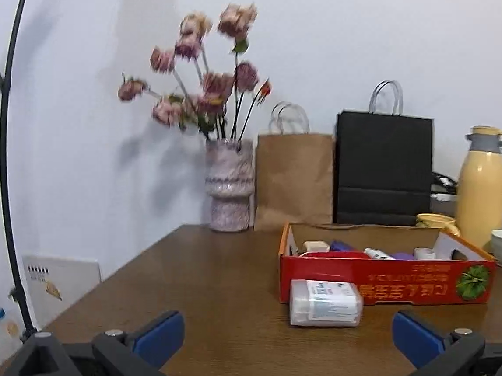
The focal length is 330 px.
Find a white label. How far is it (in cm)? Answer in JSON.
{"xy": [325, 304], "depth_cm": 36.5}
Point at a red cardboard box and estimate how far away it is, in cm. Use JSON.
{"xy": [383, 286], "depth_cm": 42.8}
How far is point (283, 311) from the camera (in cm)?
42.5
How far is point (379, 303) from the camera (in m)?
0.445
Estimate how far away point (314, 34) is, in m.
0.817
